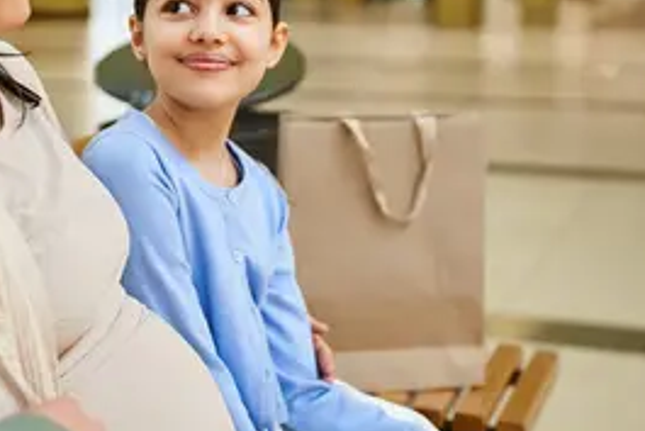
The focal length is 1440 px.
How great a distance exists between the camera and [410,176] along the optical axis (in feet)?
8.19

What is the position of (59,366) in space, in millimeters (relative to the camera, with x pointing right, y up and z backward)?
(-253, -145, -1373)

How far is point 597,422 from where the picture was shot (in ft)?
12.1

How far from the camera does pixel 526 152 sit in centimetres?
825

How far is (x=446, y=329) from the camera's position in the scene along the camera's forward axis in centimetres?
258

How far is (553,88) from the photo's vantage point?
11.7 m

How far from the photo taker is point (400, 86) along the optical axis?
11469mm

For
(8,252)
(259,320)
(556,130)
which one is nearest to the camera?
(8,252)

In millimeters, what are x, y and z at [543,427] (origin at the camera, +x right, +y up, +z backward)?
(552, -529, -3649)

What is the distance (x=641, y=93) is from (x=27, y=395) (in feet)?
34.8

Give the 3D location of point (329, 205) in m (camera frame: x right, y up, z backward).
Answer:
(0.01, 0.02, -2.51)

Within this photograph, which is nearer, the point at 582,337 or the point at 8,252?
the point at 8,252

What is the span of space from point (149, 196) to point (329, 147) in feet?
2.83

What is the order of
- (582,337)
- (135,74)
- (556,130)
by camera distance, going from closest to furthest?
(135,74)
(582,337)
(556,130)

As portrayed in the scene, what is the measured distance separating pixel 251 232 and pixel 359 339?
76cm

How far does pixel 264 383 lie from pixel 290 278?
235mm

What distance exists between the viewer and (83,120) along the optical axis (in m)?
8.95

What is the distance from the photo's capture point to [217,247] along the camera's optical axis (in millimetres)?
1745

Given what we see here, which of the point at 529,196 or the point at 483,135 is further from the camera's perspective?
the point at 529,196

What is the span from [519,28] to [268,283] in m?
18.0

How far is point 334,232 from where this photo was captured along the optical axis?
8.32ft

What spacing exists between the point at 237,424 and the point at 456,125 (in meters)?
0.98
